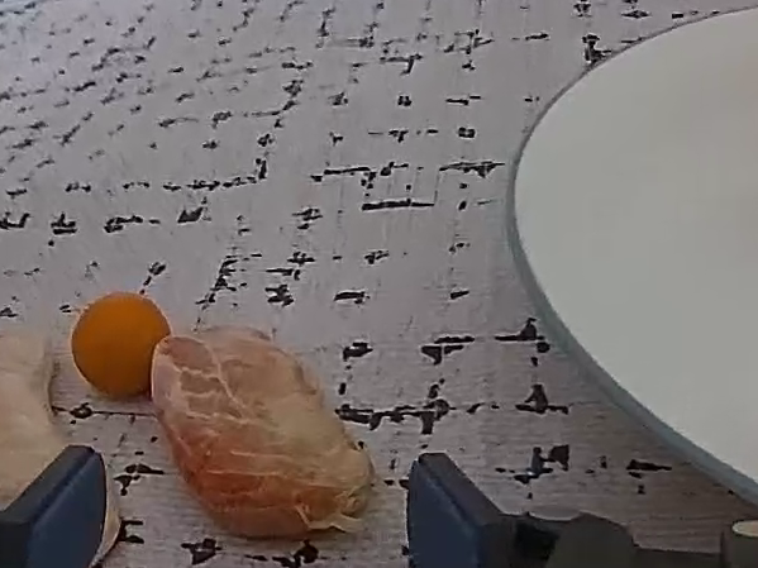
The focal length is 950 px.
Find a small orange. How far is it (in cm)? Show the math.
Position in the image: (117, 335)
Opposite edges: (99, 390), (135, 294)
Apparent size = √((135 - 99)² + (390 - 294)²) = 103 px
Actual size ≈ 2.5 cm
Distance from the camera = focal length × actual size / apparent size = 950 × 2.5 / 103 = 23.1 cm
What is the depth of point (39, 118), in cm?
39.4
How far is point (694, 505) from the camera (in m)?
0.16
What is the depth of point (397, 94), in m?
0.32
